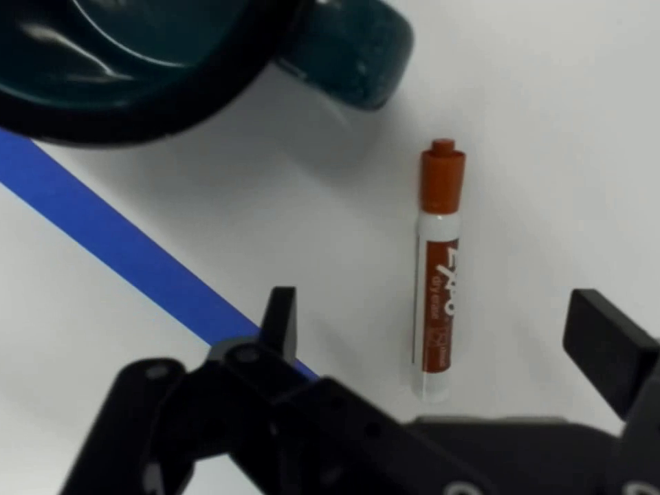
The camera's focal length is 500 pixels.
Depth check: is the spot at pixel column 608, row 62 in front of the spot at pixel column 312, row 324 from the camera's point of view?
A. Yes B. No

A

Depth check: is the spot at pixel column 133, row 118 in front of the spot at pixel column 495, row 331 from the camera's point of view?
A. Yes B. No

A

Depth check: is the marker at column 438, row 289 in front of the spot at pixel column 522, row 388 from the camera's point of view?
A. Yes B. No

A

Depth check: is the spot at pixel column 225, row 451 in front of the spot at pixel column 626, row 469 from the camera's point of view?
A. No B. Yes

A

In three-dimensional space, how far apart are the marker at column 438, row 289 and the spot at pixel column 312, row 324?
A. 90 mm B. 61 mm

B

